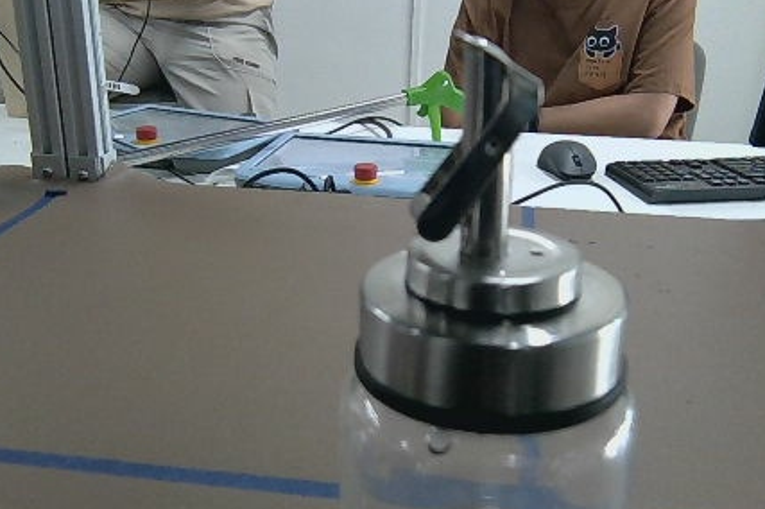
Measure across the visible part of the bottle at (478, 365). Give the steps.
Physical size ~ 4.9 cm
Edges: (355, 365), (624, 365)
Size in pixels = 624 - 355 = 269 px
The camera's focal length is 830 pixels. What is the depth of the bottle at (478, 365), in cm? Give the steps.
Distance = focal length * physical size / size in pixels = 830 * 4.9 / 269 = 15.1 cm
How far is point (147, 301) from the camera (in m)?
0.523
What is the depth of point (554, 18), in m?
1.577
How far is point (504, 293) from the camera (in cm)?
14.2
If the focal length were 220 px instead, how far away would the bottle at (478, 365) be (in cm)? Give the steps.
Distance = focal length * physical size / size in pixels = 220 * 4.9 / 269 = 4.0 cm
